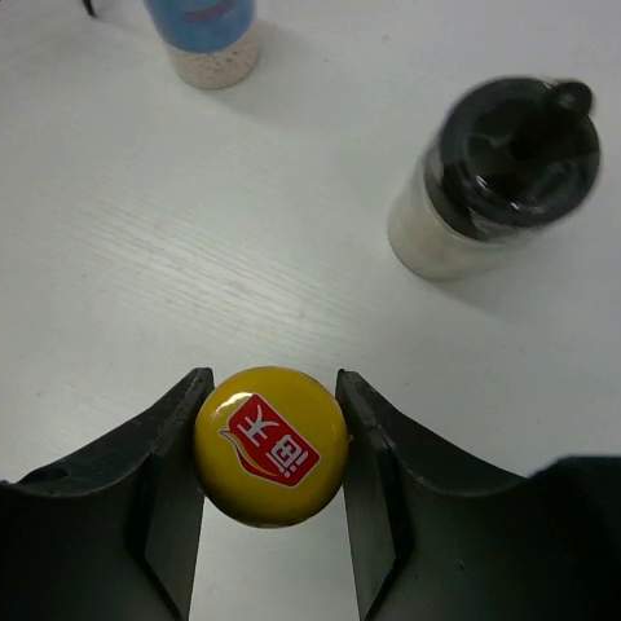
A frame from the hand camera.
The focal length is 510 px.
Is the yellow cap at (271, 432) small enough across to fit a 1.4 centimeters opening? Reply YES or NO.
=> NO
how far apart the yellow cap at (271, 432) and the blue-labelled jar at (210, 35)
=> approximately 23.7 centimeters
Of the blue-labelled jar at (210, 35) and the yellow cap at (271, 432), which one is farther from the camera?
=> the blue-labelled jar
